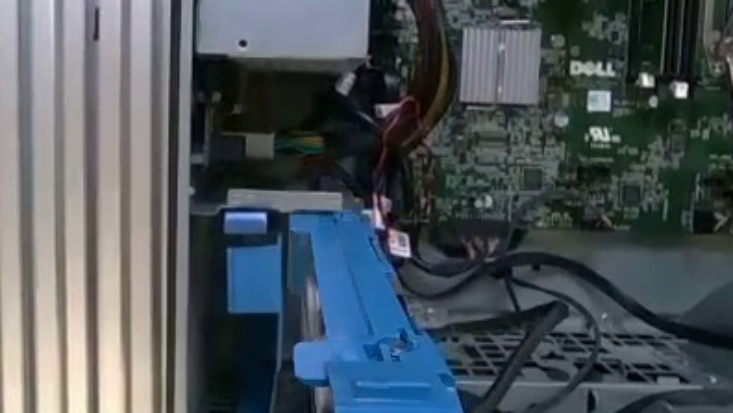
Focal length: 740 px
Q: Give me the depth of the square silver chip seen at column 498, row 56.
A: approx. 40.9 cm
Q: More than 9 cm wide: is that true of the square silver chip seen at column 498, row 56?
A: no
